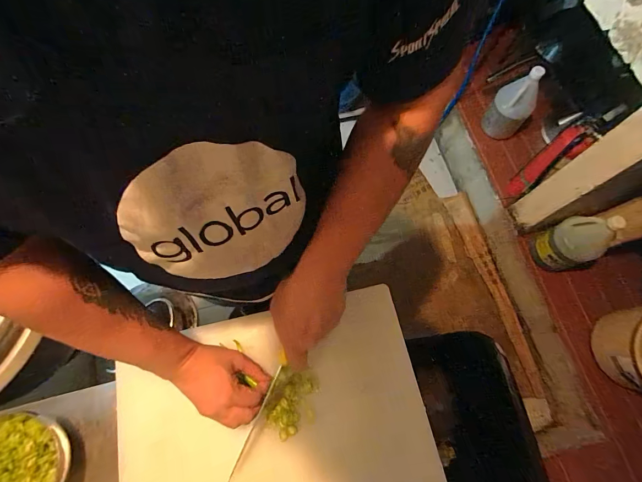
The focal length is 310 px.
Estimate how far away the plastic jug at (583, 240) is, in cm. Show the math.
Edges: (532, 258), (625, 222)
Real size ≈ 32.1 cm
Apparent size = √((625 − 532)² + (258 − 222)²) = 100 px
Depth = focal length × real size / apparent size = 310 × 32.1 / 100 = 99.5 cm
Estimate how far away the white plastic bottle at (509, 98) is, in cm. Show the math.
Edges: (544, 68), (486, 135)
Real size ≈ 34.1 cm
Apparent size = √((544 − 486)² + (135 − 68)²) = 89 px
Depth = focal length × real size / apparent size = 310 × 34.1 / 89 = 118.8 cm
